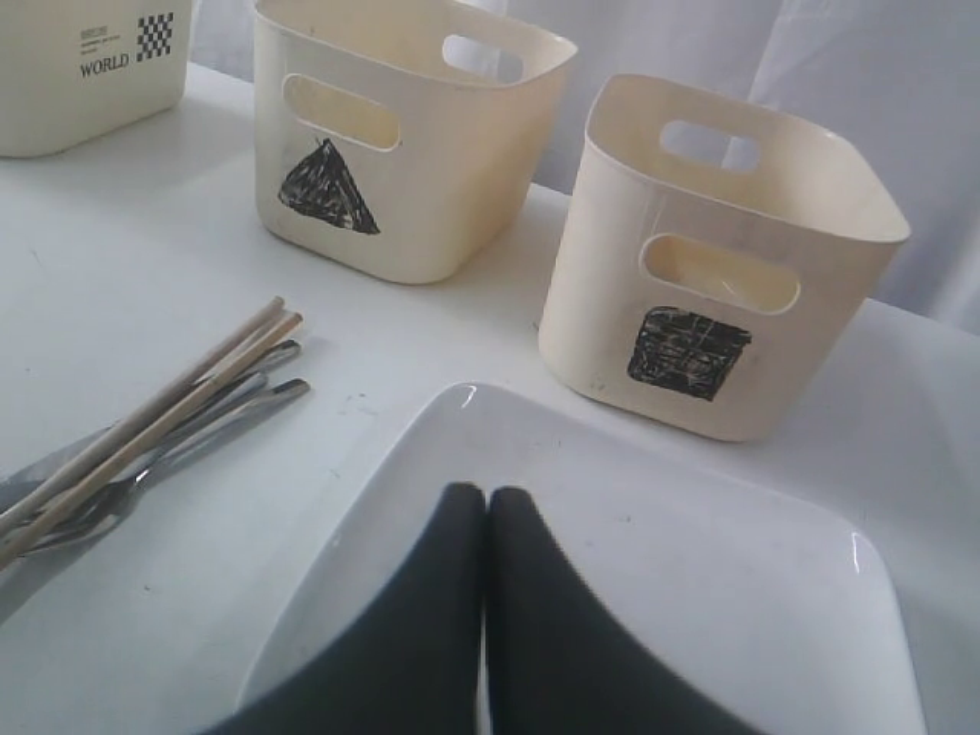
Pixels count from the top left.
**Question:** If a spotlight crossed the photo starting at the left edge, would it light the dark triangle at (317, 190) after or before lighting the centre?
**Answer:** before

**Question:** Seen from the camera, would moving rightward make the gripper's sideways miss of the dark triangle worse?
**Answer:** yes

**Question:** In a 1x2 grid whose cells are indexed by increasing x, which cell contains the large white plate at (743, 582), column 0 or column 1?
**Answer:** column 1

